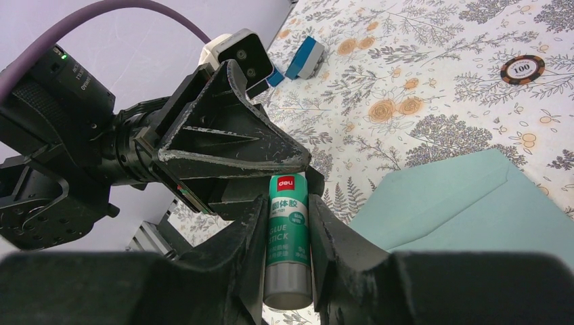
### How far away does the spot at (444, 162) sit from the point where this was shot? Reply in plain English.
From the viewpoint of this photo, the spot at (444, 162) is 33.8 centimetres away.

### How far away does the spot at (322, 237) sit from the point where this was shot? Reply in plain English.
From the viewpoint of this photo, the spot at (322, 237) is 9.3 centimetres away.

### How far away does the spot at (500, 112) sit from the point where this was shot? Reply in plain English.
From the viewpoint of this photo, the spot at (500, 112) is 32.7 centimetres away.

